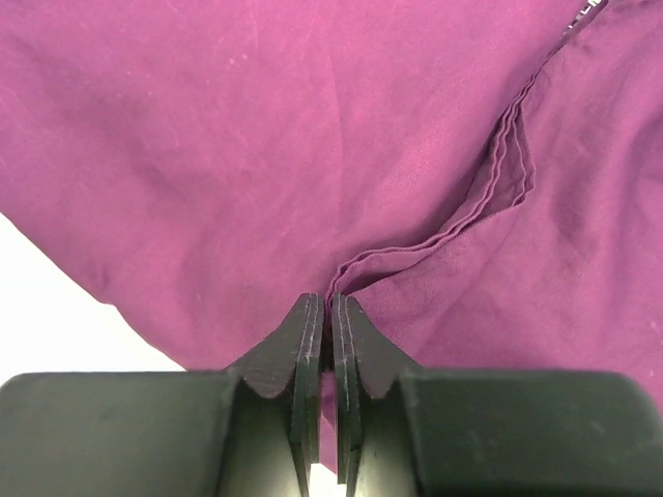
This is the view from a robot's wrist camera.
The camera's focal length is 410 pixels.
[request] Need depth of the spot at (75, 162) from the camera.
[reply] 0.245 m
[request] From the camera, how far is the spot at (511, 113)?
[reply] 0.184 m
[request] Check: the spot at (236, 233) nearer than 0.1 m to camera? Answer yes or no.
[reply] no
